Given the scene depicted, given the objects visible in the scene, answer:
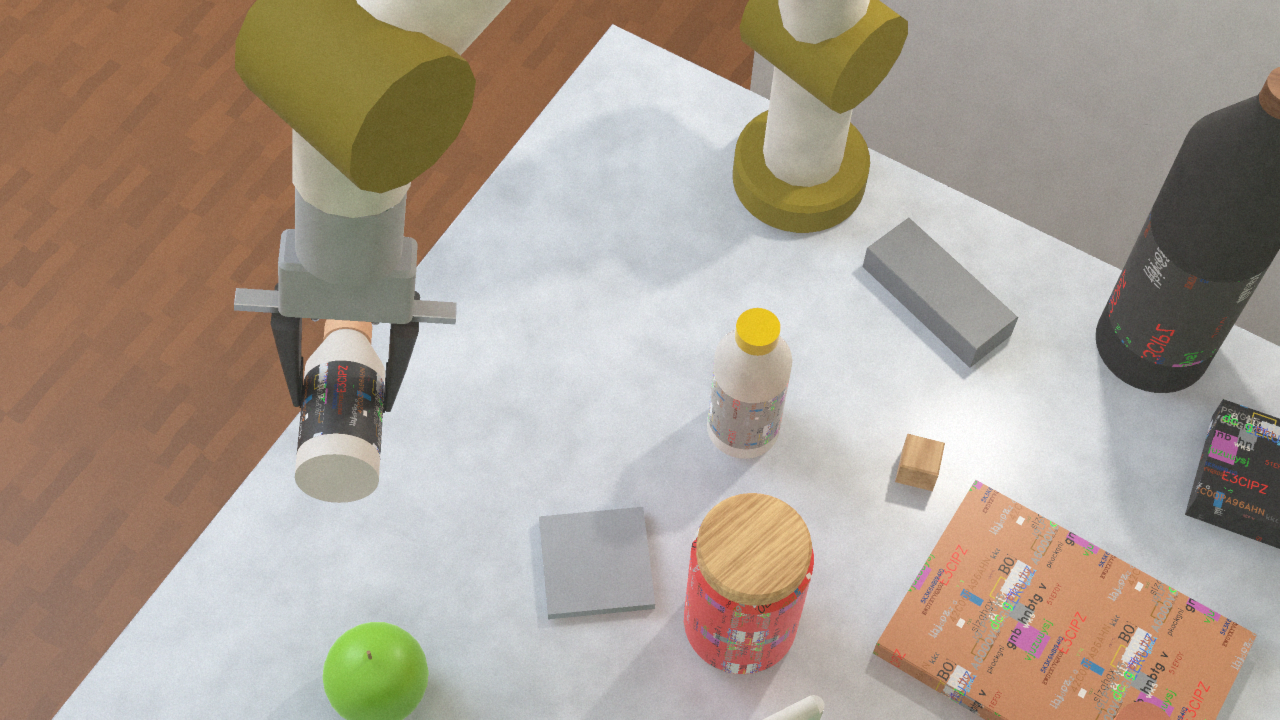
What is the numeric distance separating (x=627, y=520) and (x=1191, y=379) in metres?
0.438

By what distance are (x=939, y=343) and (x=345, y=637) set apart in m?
0.501

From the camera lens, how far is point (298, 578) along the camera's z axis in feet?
4.036

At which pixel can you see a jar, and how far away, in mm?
(747,583), 1089 mm

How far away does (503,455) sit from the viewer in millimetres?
1282

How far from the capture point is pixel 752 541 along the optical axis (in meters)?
1.104

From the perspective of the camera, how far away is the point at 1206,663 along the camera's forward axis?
3.911 ft

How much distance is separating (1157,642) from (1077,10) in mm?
686

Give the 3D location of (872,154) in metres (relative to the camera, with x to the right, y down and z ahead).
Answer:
(0.189, -0.167, 1.425)

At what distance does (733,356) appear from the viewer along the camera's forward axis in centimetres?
119.1

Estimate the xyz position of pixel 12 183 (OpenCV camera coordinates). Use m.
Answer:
(-0.774, -0.218, 2.160)

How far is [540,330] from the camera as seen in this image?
1335 mm

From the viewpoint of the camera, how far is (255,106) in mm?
2227

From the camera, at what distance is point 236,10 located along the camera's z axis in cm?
230.5

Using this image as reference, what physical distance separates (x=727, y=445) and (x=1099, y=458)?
0.904ft

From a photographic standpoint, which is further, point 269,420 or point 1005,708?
point 269,420

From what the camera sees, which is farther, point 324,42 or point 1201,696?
point 1201,696

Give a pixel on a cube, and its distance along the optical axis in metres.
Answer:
[920,462], 1.254 metres

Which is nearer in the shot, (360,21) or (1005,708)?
(360,21)
